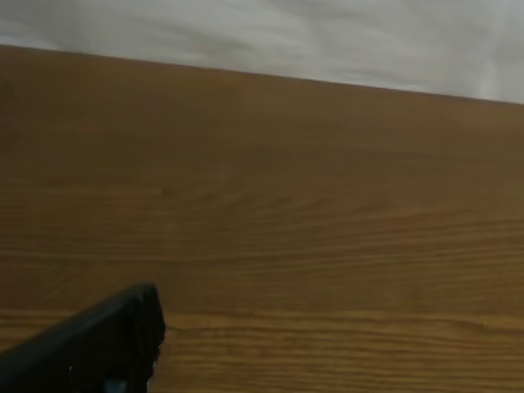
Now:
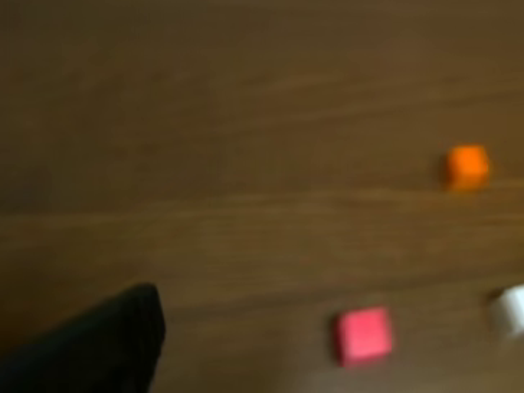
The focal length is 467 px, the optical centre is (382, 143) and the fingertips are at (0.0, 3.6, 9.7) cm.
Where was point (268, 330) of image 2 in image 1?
out of view
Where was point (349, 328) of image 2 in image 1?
out of view
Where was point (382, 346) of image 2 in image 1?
out of view
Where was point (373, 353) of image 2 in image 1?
out of view
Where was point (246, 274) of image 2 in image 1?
out of view
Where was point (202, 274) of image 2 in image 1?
[321, 389]
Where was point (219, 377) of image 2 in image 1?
out of view
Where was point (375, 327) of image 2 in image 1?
out of view
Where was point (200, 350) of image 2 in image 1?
out of view
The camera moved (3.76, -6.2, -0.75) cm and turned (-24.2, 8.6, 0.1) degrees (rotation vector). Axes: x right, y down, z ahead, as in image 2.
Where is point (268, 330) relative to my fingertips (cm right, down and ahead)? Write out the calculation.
Same point in image 1: out of view, so can't triangulate
Depth by eye ≈ 28.6 cm
Right of the camera = (x - centre x) * depth / focal length = (268 - 382) * 28.6 / 467 = -7.0 cm
Down from the camera = (y - centre y) * depth / focal length = (330 - 143) * 28.6 / 467 = 11.5 cm
From the fingertips = (right, down, depth) - fingertips = (-7.0, 11.5, 28.6) - (0.0, 3.6, 9.7) = (-7.0, 7.9, 18.9) cm
If I closed now, would that point be between the fingertips? no
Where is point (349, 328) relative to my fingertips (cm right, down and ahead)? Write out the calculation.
Same point in image 1: out of view, so can't triangulate
Depth by eye ≈ 28.1 cm
Right of the camera = (x - centre x) * depth / focal length = (349 - 382) * 28.1 / 467 = -2.0 cm
Down from the camera = (y - centre y) * depth / focal length = (328 - 143) * 28.1 / 467 = 11.1 cm
From the fingertips = (right, down, depth) - fingertips = (-2.0, 11.1, 28.1) - (0.0, 3.6, 9.7) = (-2.0, 7.5, 18.4) cm
If I closed now, would that point be between the fingertips? no
